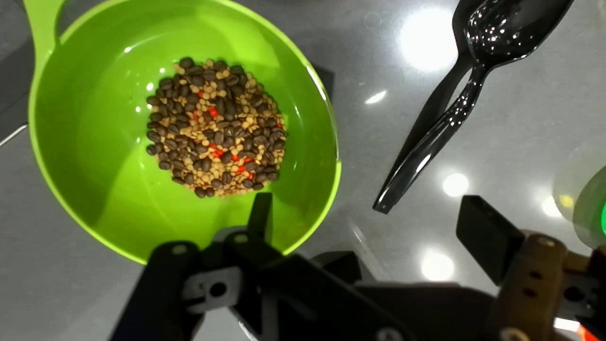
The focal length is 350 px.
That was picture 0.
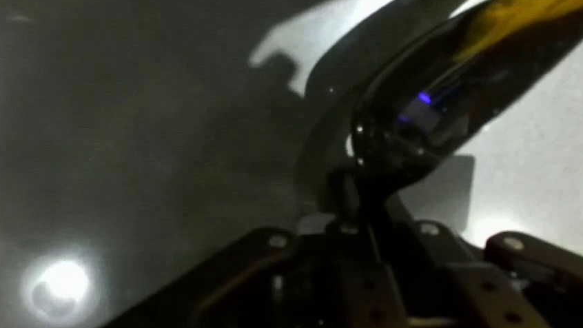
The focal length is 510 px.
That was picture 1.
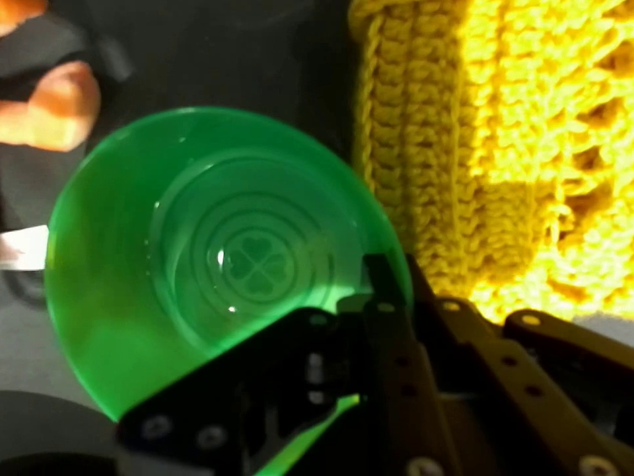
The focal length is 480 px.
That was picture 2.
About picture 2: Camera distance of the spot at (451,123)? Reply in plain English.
From the look of it, the spot at (451,123) is 15.6 cm from the camera.

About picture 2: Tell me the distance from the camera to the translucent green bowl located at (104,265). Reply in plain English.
The translucent green bowl located at (104,265) is at a depth of 18.1 cm.

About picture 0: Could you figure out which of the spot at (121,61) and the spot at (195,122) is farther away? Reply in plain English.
Comparing how far the spot at (121,61) and the spot at (195,122) are from the camera, the farther is the spot at (195,122).

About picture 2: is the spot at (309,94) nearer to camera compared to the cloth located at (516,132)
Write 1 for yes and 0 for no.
0

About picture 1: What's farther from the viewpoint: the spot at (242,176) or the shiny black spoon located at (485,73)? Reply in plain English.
Of the spot at (242,176) and the shiny black spoon located at (485,73), the more remote from the camera is the spot at (242,176).

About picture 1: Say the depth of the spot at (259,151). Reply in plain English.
The depth of the spot at (259,151) is 17.0 cm.

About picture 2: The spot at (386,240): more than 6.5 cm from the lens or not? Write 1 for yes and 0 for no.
1

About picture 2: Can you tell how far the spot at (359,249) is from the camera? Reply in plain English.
The camera's distance to the spot at (359,249) comes out to 18.3 cm.

